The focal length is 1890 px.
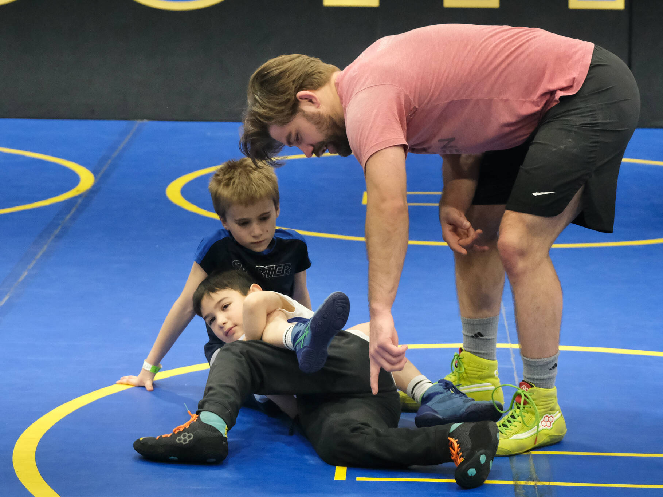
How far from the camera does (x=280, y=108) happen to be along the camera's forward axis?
5.44 meters

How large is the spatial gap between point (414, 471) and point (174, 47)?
1254cm

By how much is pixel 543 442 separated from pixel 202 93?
12.3 meters

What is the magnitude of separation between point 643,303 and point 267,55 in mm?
9429

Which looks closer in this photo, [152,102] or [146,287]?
[146,287]

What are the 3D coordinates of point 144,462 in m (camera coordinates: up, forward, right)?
(-0.64, 5.65, -0.56)

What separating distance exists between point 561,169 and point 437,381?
123cm

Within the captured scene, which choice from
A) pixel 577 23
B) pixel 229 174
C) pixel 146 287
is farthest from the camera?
pixel 577 23

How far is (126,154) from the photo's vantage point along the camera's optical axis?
49.9ft

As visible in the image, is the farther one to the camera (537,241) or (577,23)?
(577,23)

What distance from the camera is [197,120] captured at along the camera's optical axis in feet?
59.0

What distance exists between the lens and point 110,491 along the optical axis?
524 centimetres

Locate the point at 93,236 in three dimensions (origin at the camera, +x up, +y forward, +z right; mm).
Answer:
(69, 10911, -1369)

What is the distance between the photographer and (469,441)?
17.3ft

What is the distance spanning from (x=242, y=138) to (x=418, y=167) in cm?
921

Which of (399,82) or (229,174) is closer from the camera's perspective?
(399,82)

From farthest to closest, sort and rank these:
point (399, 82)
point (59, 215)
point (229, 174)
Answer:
point (59, 215) > point (229, 174) > point (399, 82)

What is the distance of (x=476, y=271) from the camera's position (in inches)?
259

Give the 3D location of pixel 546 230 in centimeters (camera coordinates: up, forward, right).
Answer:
(5, 574, 65)

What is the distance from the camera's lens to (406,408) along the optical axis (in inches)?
261

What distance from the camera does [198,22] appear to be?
1778 cm

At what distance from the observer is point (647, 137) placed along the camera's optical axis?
56.0 ft

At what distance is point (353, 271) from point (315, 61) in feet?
13.7
